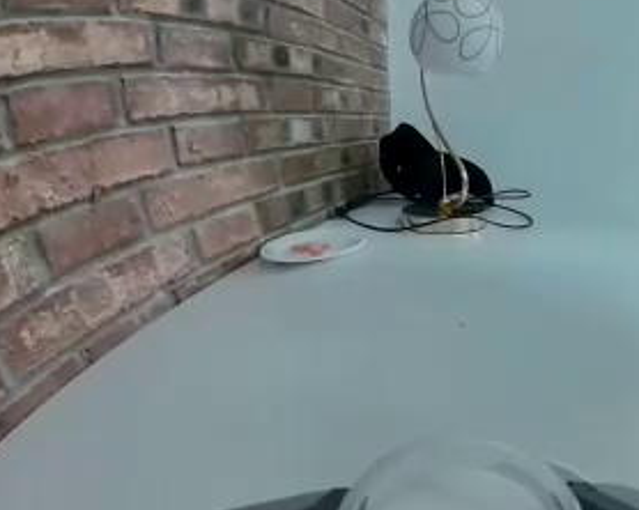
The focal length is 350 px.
Locate the lamp with one point.
(453, 31)

the depth at point (334, 230)?
58.7 cm

